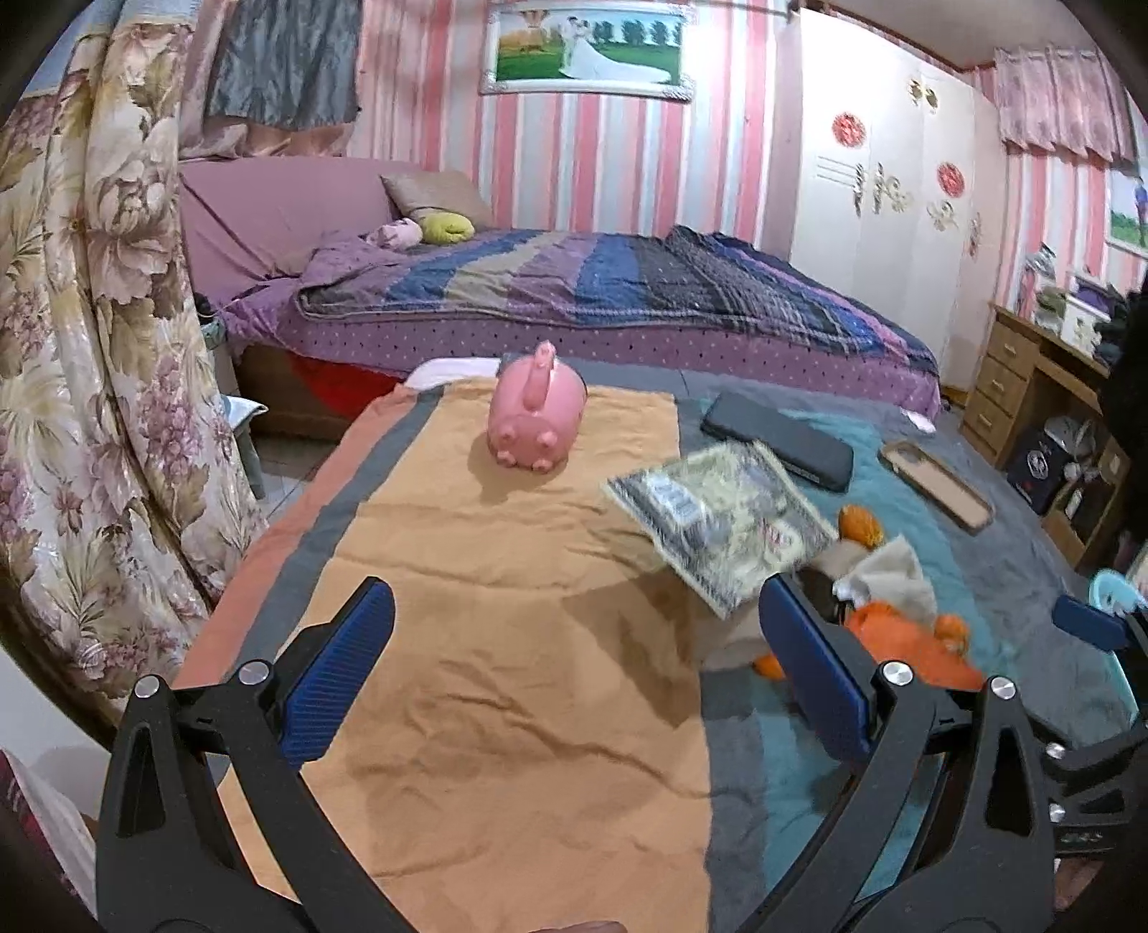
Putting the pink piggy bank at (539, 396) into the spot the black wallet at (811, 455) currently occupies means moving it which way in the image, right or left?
right
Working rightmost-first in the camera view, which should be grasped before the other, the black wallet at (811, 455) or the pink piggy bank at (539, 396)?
the black wallet
